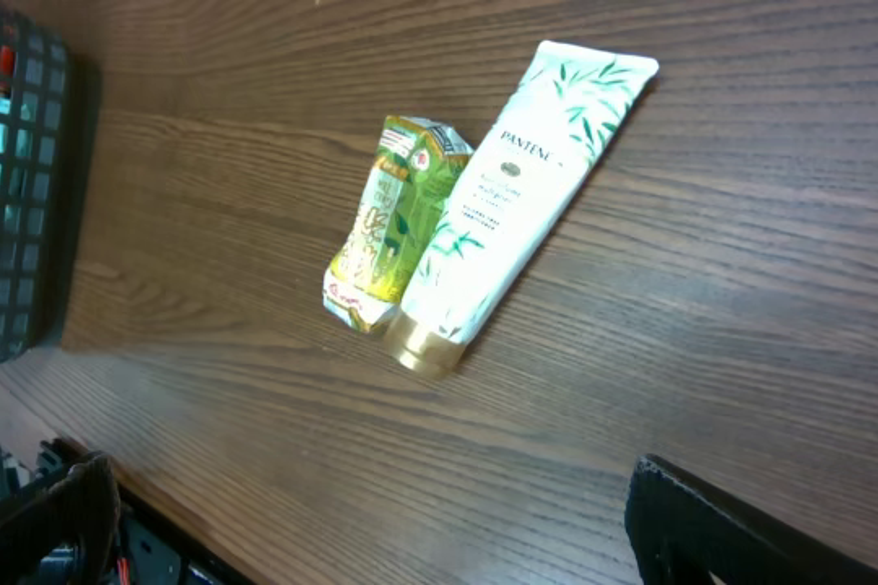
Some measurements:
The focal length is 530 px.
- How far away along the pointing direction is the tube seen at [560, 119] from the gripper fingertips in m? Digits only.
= 0.236
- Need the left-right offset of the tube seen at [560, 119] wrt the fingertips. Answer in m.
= right by 0.105
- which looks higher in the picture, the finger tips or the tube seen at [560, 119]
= the tube seen at [560, 119]
